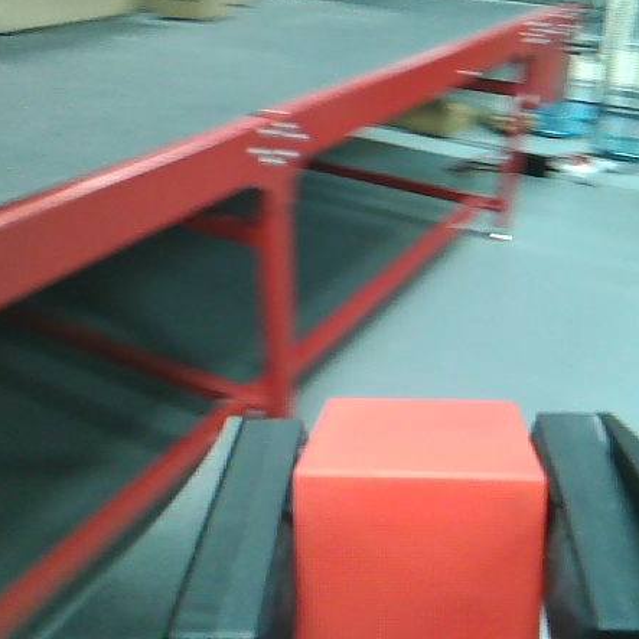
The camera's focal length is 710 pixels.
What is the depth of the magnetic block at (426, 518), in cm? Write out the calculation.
Physical size ≈ 3.4 cm
Endpoints: (294, 518), (544, 518)
Size in pixels = 544 - 294 = 250 px
Depth = focal length × physical size / size in pixels = 710 × 3.4 / 250 = 9.7 cm
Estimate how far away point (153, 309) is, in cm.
206.2
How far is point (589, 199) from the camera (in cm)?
291.9
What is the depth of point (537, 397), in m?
1.753
